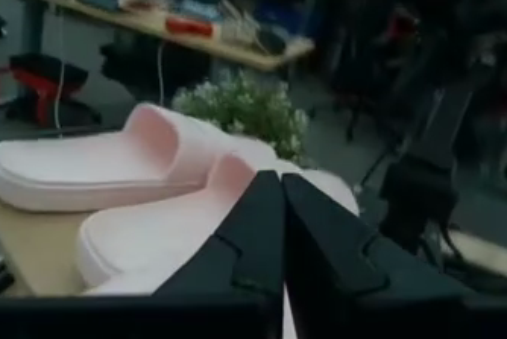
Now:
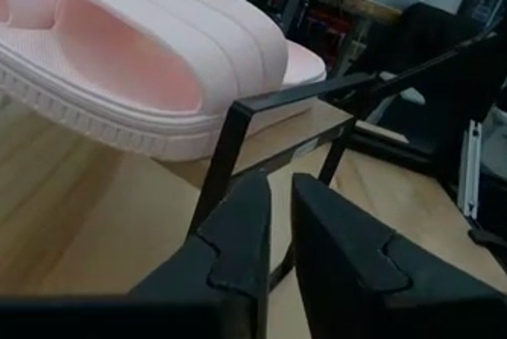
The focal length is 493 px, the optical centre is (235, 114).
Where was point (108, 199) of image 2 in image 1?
out of view
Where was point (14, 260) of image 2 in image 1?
out of view
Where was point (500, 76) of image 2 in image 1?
out of view
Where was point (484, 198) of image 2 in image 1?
out of view
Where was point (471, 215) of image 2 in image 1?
out of view
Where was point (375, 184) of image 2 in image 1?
out of view
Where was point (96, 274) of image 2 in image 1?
out of view
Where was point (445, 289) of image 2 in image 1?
on the gripper
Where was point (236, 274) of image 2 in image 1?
on the gripper
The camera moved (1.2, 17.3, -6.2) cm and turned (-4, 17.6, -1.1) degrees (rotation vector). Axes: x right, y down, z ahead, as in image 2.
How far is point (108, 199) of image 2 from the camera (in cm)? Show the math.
In image 1: out of view, so can't triangulate
Depth ≈ 43.6 cm
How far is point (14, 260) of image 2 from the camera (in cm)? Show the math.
In image 1: out of view, so can't triangulate
Depth ≈ 33.5 cm
